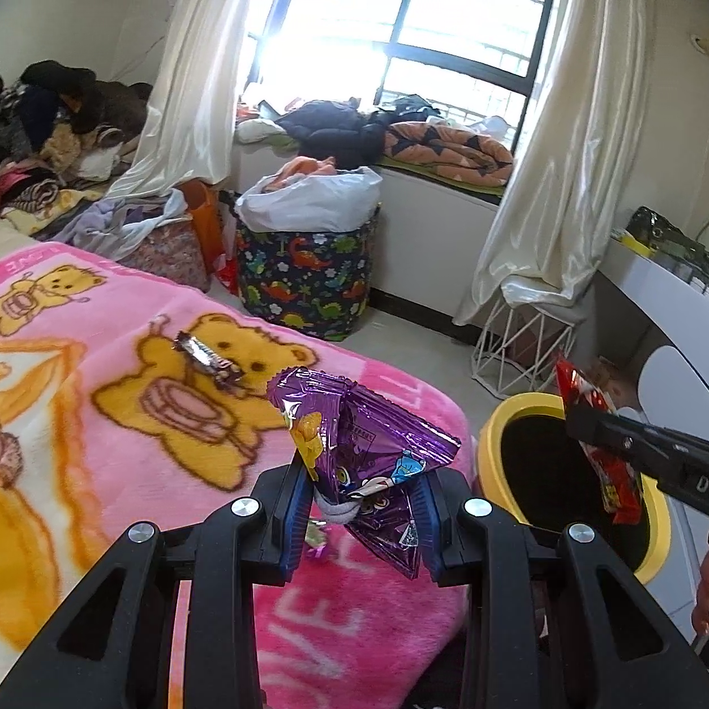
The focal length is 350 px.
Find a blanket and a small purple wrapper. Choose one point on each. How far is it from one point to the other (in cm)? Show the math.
Blanket: pixel (456, 154), depth ≈ 118.9 cm
Small purple wrapper: pixel (359, 445), depth ≈ 9.9 cm
Gap in the image plane ≈ 94.3 cm
Depth gap = 118.9 − 9.9 = 109.0 cm
Distance = √(gap in the image plane² + depth gap²) = √(94.3² + 109.0²) = 144.1 cm
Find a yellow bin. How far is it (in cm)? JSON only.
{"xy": [554, 463], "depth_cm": 40.9}
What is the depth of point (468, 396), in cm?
126.2
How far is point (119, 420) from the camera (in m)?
0.247
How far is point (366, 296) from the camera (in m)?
1.380
